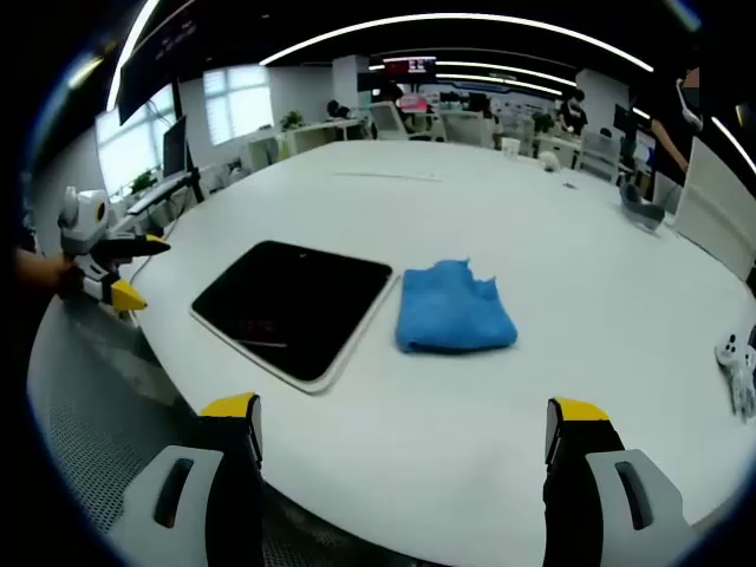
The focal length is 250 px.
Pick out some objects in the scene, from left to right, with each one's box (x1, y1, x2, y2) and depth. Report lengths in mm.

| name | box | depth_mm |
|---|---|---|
| black tablet | [191, 241, 392, 383] | 237 |
| green potted plant | [280, 111, 305, 131] | 3491 |
| white office chair | [369, 102, 428, 141] | 1870 |
| blue cloth | [396, 260, 517, 352] | 207 |
| white office chair | [441, 111, 490, 148] | 1789 |
| black computer monitor | [468, 92, 490, 112] | 1769 |
| white office chair | [500, 113, 535, 157] | 2129 |
| white office chair | [501, 137, 521, 158] | 740 |
| green potted plant | [533, 112, 555, 133] | 2201 |

